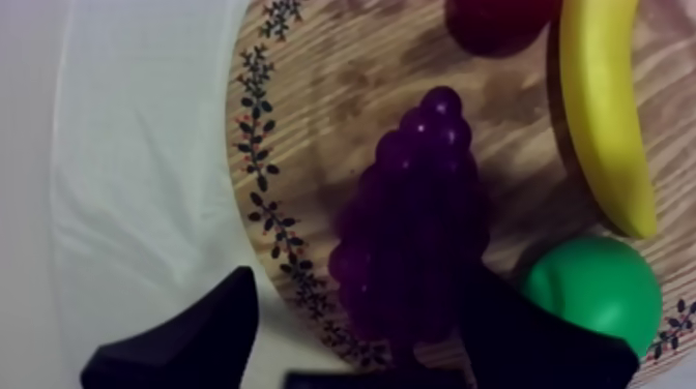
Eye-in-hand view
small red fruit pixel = <498, 22>
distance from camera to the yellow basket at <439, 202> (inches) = No yellow basket in view.
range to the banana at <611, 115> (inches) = 5
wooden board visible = Yes.
